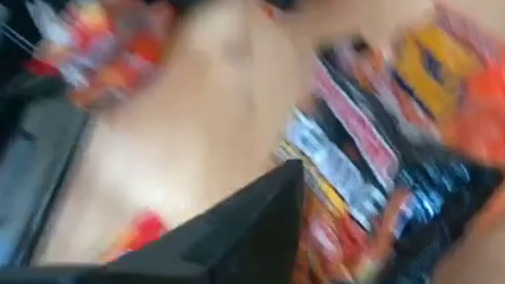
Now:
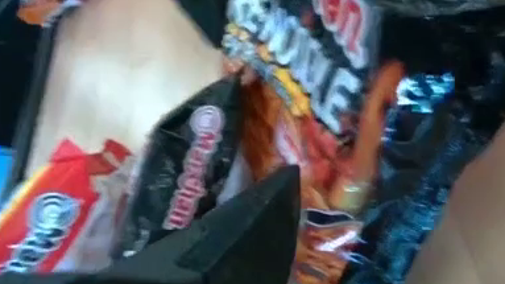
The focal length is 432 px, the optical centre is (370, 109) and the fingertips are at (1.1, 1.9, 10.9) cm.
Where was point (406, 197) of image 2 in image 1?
[404, 275]
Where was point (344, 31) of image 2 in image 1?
[376, 163]
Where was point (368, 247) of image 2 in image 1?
out of view
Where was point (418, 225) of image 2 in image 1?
out of view
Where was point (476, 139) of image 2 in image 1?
[451, 241]
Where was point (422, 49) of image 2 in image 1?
[422, 181]
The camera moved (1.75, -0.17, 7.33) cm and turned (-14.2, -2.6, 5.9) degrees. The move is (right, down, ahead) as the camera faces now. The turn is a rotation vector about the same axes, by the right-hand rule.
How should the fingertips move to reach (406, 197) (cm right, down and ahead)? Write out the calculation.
In image 1: (404, 275)
Lens distortion: small
Without the rotation = (404, 275) rotated by (14.2, 2.6, -5.9) degrees = (432, 156)
Disparity in y = 156 - 197 = -41 px
Pixels from centre = 156 - 109 = 47 px
Depth = (focal length * move down - pixels from centre * move ahead) / disparity = (432 * (-0.17) - 47 * 7.33) / (-41) = (-73.44 - 344.51) / (-41) = -417.95 / (-41) = 10.2 cm
Right of the camera = (x - centre x) * depth / focal length = (406 - 370) * 10.2 / 432 = 0.8 cm
Down from the camera = (y - centre y) * depth / focal length = (197 - 109) * 10.2 / 432 = 2.1 cm
From the fingertips = (right, down, depth) - fingertips = (0.8, 2.1, 10.2) - (1.1, 1.9, 10.9) = (-0.3, 0.2, -0.7) cm
Is that point where the fingertips would close? yes
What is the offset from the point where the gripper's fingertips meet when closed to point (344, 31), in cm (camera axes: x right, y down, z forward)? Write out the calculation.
In image 1: (376, 163)
Lens distortion: small
Without the rotation = (376, 163) rotated by (14.2, 2.6, -5.9) degrees = (396, 54)
Disparity in x = 396 - 344 = 52 px
Pixels from centre = 396 - 370 = 26 px
Depth = (focal length * move right - pixels from centre * move ahead) / disparity = (432 * 1.75 - 26 * 7.33) / 52 = (756 - 190.58) / 52 = 565.42 / 52 = 10.9 cm
Right of the camera = (x - centre x) * depth / focal length = (344 - 370) * 10.9 / 432 = -0.7 cm
Down from the camera = (y - centre y) * depth / focal length = (31 - 109) * 10.9 / 432 = -2.0 cm
From the fingertips = (right, down, depth) - fingertips = (-0.7, -2.0, 10.9) - (1.1, 1.9, 10.9) = (-1.8, -3.9, 0.0) cm
Is that point where the fingertips would close? no
